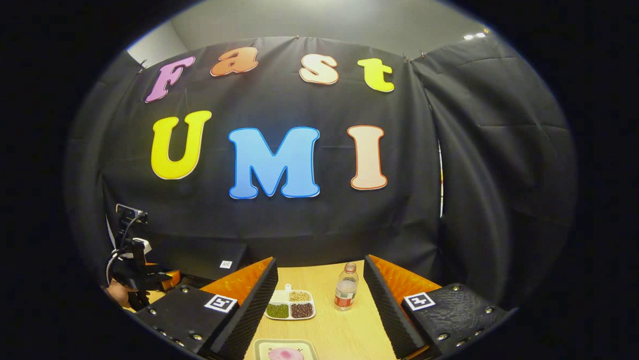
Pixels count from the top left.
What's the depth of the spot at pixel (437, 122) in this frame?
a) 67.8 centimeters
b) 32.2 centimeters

a

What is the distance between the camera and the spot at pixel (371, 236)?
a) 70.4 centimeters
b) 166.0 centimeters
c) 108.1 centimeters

a

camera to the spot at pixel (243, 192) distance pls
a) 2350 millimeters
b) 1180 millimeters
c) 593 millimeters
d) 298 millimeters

c

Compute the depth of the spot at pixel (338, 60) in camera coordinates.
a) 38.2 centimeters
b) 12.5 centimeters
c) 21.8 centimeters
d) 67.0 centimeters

d

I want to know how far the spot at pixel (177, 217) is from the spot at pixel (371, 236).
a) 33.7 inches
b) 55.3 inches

a

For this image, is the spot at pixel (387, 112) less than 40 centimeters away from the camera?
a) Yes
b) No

b

